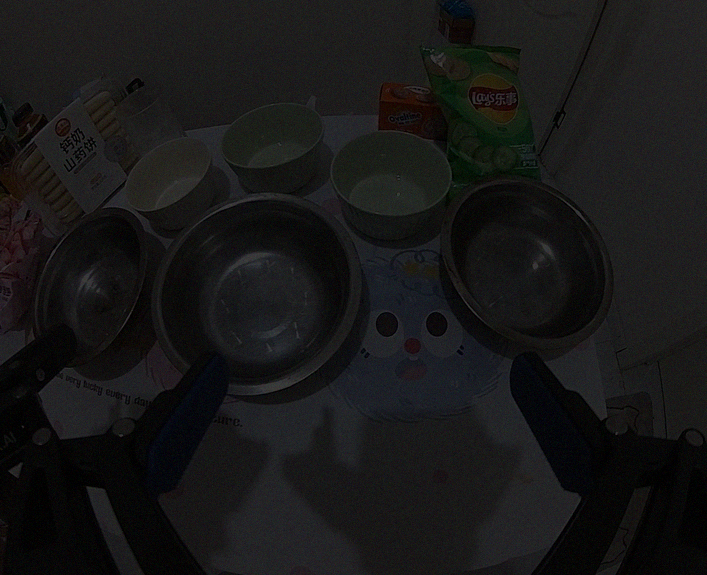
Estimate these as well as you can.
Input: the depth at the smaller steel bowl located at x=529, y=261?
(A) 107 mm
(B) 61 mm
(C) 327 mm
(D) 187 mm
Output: C
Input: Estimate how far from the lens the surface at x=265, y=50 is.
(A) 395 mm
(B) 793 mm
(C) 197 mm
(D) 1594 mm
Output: B
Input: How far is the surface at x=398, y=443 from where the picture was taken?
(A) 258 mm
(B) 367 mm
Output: A
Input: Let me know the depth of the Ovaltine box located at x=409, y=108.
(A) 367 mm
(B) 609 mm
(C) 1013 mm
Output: A
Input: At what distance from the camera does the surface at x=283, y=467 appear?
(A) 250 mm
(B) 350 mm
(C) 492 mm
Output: A
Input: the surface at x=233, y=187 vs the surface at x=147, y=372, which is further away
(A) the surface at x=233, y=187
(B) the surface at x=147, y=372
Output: A
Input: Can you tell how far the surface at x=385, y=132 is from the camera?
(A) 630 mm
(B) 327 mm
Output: B
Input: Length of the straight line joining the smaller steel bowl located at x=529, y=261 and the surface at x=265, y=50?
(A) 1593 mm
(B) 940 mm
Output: B
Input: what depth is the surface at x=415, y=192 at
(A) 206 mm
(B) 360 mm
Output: B
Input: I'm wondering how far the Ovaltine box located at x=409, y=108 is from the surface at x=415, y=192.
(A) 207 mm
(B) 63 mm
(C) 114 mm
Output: C
